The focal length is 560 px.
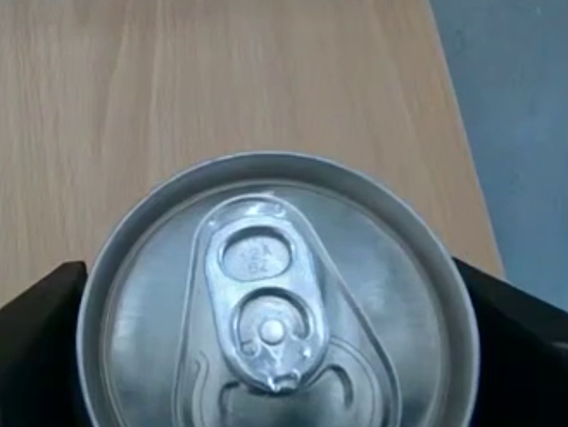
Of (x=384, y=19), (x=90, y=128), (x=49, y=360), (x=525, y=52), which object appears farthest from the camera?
(x=525, y=52)

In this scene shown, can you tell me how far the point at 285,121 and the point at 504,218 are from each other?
4.009 feet

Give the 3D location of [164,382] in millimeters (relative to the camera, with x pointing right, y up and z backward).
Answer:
(-17, -24, -78)

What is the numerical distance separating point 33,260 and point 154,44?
0.096 meters

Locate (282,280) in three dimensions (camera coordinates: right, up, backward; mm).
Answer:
(0, -10, -82)

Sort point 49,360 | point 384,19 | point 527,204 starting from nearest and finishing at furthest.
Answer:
1. point 49,360
2. point 384,19
3. point 527,204

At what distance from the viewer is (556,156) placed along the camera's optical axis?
1.412 meters

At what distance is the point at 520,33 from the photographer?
4.841 feet

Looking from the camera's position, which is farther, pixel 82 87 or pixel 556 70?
pixel 556 70

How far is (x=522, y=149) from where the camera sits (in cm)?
139.5

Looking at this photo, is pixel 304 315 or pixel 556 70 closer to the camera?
pixel 304 315

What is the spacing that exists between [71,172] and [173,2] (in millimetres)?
82

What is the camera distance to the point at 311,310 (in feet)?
0.265

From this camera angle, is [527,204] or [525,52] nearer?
[527,204]

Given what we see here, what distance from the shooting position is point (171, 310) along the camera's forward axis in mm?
82

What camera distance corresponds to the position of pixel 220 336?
0.078 m

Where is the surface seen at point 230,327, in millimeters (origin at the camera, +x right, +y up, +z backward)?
(-8, -16, -79)

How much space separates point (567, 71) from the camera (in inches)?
58.19

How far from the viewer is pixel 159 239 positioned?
0.283ft

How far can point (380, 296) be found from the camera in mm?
86

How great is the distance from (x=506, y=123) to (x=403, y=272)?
1424mm

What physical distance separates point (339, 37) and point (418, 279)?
6.67 inches

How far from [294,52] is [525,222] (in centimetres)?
124.5
